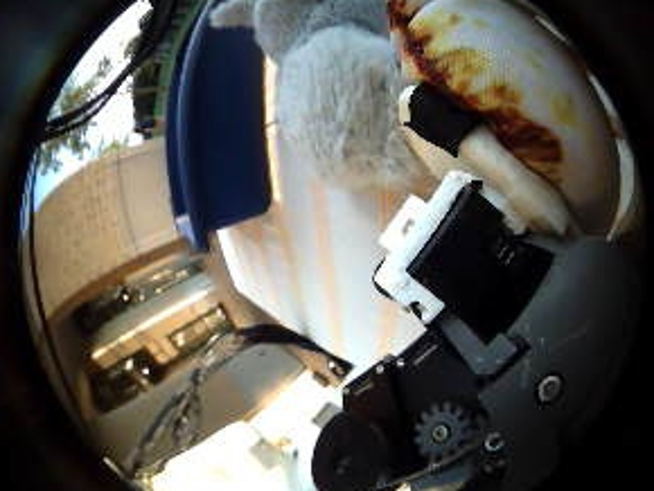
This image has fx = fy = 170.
- distance from camera to point [274, 372]? Roughly is fine.
- 277 cm
- How far back from the lens is point [231, 183]? Roughly is fine.
- 15 cm
- Please report the distance between the lens and point [228, 354]. Roughly is fine.
- 21 cm
- Is the gap between the camera and point [260, 347] smaller than 460 cm? Return a boolean.
- True
- Are the camera and point [332, 305] separated by more than 9.2 cm? Return a boolean.
- True
- Now determine: point [301, 275] or point [206, 291], which is farther from the camera?
- Point [206, 291]
- Measure how far point [332, 305] and point [260, 347] are from each other. Roughly is fine.
- 416 cm
